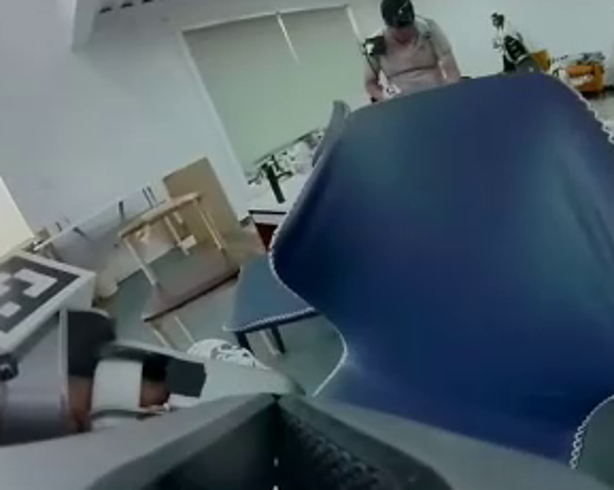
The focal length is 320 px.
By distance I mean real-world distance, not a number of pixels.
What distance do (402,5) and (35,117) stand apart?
125.56 inches

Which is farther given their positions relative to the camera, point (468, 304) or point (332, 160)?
point (332, 160)

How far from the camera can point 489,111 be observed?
26.6 centimetres

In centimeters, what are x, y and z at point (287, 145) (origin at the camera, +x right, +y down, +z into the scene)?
(-24.7, -135.4, 422.5)

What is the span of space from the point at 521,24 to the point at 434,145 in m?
5.390

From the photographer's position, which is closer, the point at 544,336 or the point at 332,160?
the point at 544,336

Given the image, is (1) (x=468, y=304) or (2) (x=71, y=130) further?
(2) (x=71, y=130)

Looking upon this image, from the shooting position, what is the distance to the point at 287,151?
4.217 metres

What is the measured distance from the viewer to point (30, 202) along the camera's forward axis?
2392 mm

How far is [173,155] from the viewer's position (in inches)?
126.95

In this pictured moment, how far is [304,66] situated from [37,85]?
3.396m

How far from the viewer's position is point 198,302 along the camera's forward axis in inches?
40.63

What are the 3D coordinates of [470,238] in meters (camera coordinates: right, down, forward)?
(0.161, -0.006, 0.302)

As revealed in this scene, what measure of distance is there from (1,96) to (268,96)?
3.056 m

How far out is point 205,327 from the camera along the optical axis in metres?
1.618

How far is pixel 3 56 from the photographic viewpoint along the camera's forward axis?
6.522 feet

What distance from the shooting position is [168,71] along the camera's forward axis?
3067mm

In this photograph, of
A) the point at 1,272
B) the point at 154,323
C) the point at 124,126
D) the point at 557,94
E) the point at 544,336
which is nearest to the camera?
the point at 1,272

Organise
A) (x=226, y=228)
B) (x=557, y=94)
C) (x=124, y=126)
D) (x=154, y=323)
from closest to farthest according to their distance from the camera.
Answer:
(x=557, y=94), (x=154, y=323), (x=124, y=126), (x=226, y=228)

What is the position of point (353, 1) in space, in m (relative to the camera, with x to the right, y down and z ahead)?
(0.864, -4.133, 4.673)

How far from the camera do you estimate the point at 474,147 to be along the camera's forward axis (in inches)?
11.10

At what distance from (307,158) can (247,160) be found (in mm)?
959

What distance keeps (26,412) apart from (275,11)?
16.196 feet
